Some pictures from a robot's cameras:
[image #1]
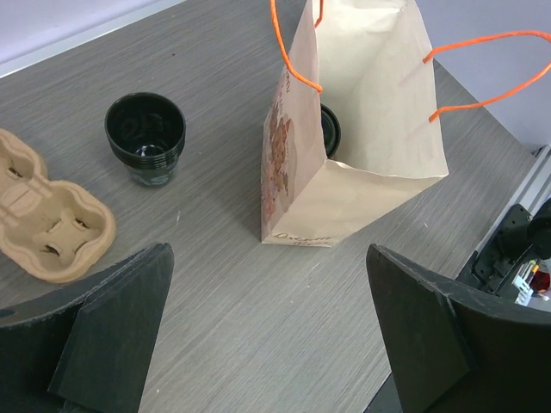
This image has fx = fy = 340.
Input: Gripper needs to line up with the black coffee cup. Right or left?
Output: left
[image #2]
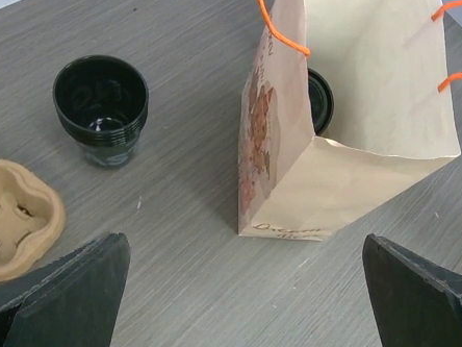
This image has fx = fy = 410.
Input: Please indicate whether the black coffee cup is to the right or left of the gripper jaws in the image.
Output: right
